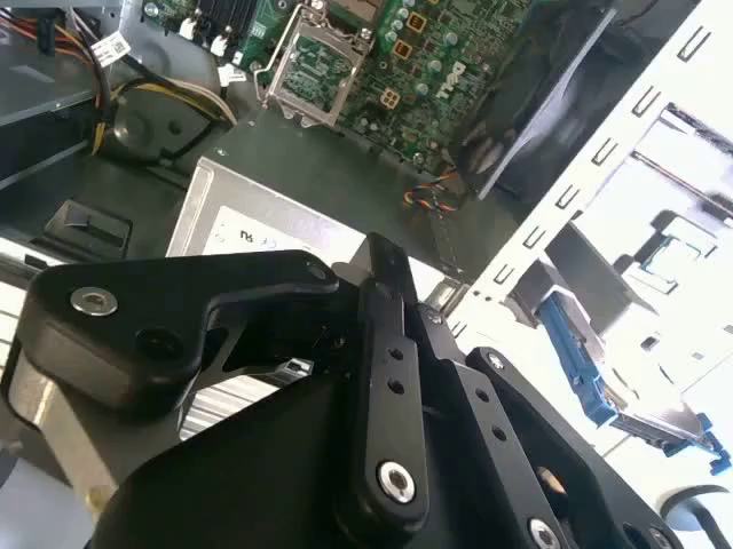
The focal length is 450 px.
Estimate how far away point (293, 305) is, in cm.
10.3
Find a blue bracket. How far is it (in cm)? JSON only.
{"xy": [584, 376], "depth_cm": 30.4}
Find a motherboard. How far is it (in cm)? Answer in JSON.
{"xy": [393, 73], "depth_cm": 31.2}
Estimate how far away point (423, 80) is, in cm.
31.5
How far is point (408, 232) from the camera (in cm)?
24.9
